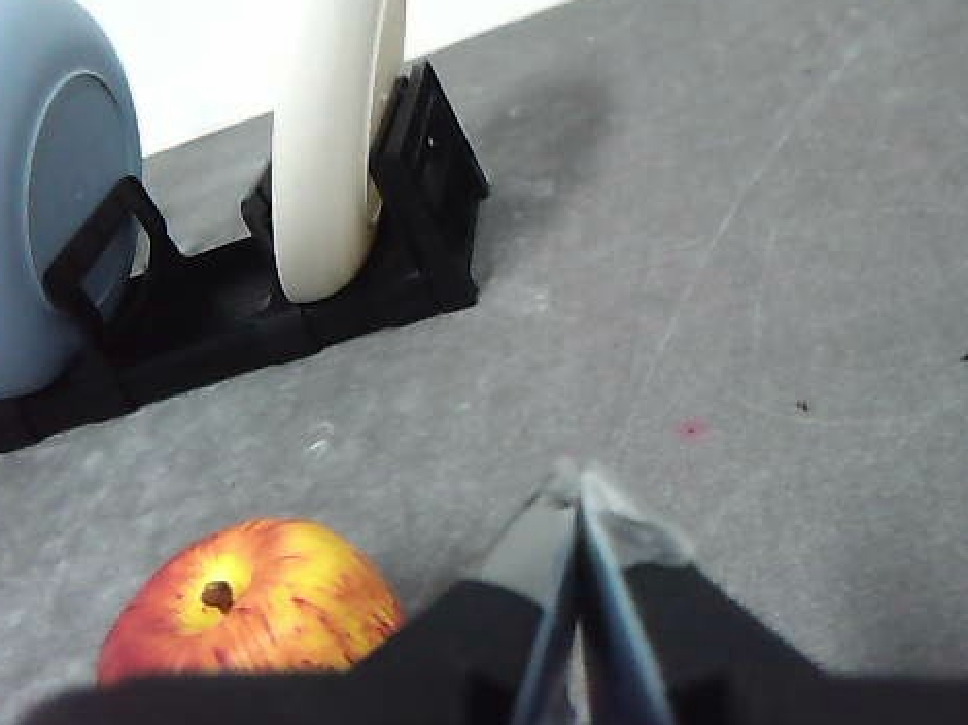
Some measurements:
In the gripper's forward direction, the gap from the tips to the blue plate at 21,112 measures 28.0 cm.
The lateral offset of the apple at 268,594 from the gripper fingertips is 7.4 cm to the left.
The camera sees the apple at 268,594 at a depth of 22.2 cm.
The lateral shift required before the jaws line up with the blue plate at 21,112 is 23.3 cm to the left.
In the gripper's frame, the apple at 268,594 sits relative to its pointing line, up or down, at 7.0 cm down.
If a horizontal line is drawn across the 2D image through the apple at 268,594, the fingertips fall above it.
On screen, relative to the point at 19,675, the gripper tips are higher.
